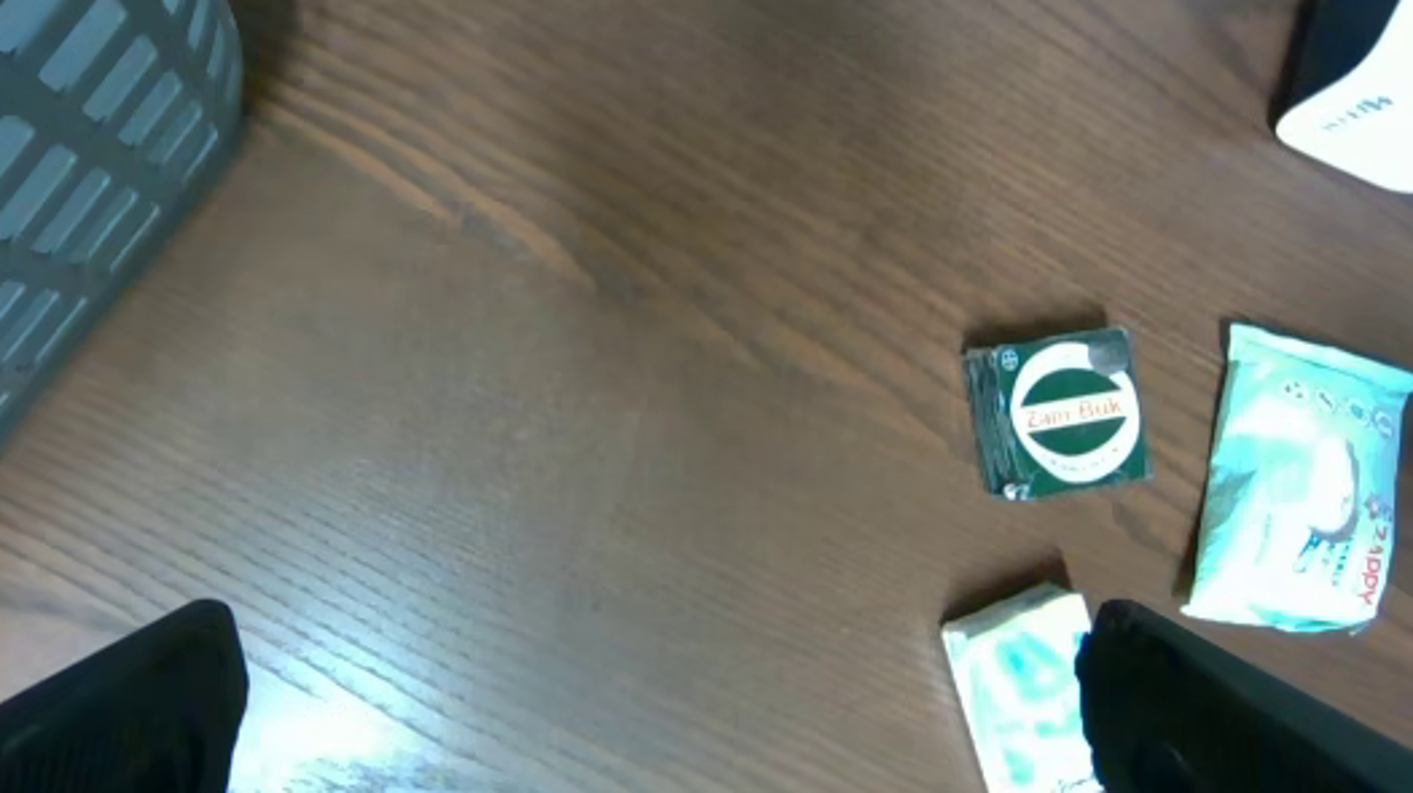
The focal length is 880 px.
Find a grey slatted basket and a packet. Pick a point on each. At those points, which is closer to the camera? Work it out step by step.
Grey slatted basket: pixel (17, 44), depth ~ 17.3 cm
Packet: pixel (1296, 544), depth ~ 35.3 cm
Comparison: 17.3 < 35.3
Answer: grey slatted basket
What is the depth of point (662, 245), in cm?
35.7
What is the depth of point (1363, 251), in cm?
40.6
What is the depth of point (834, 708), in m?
0.346
